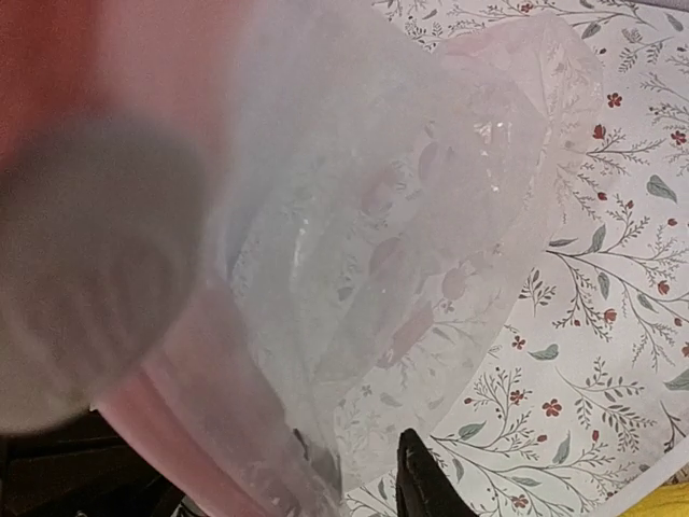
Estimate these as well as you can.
What's the camera depth reading for point [631, 107]?
I'd say 252 millimeters.
Tell me the distance from the viewpoint to point [621, 87].
259 millimeters from the camera.
depth from camera for point [425, 29]
448 millimeters, roughly.
distance camera point [621, 502]
Maybe 137 millimeters.
Is point [516, 469] located more distant from the camera compared to point [131, 462]?
yep
Distance of point [624, 148] from camera < 200 millimeters?
nope
Please compute the straight-line distance between point [516, 469] and point [425, 29].
Straight line: 550 millimeters.
What is the distance between point [621, 87] and point [131, 462], measured point to point?
About 436 millimeters.
